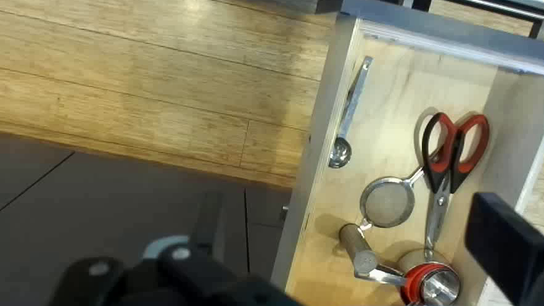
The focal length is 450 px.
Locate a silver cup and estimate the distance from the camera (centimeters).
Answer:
[441, 287], 62.0 centimeters

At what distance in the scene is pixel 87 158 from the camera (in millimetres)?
1097

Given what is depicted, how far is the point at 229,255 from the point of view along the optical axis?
0.77 meters

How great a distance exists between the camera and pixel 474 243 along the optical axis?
156mm

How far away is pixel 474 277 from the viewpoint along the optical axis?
609mm

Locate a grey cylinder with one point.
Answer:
[358,249]

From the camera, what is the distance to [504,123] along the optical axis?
0.61 metres

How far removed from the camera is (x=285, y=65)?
1.20 metres

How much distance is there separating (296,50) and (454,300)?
2.471 ft

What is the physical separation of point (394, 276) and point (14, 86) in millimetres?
1053

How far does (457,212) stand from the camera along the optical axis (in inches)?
25.52

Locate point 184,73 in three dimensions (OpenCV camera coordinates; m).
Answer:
(-0.231, -0.208, 1.183)

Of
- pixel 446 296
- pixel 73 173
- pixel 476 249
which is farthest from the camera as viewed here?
pixel 73 173

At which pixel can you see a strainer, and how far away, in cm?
(387, 202), 63.5 cm

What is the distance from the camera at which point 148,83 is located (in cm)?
118.4

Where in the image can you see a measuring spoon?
[340,153]

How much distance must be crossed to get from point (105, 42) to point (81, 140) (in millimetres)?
270

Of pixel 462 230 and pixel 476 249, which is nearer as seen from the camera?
pixel 476 249

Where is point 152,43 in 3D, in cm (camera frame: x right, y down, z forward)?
(-30.7, -28.1, 115.7)

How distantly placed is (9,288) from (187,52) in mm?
758

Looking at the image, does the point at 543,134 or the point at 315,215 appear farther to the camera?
the point at 315,215
